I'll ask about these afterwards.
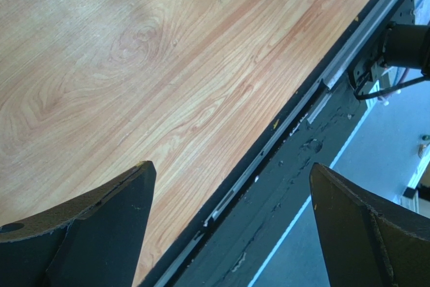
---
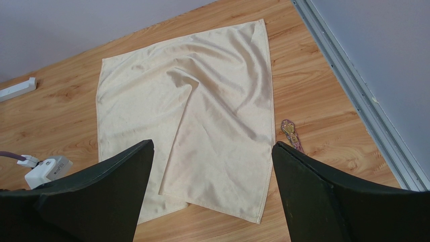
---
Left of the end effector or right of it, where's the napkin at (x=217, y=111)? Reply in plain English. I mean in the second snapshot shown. right
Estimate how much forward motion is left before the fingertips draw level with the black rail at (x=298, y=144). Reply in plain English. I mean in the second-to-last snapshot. About 16.7 cm.
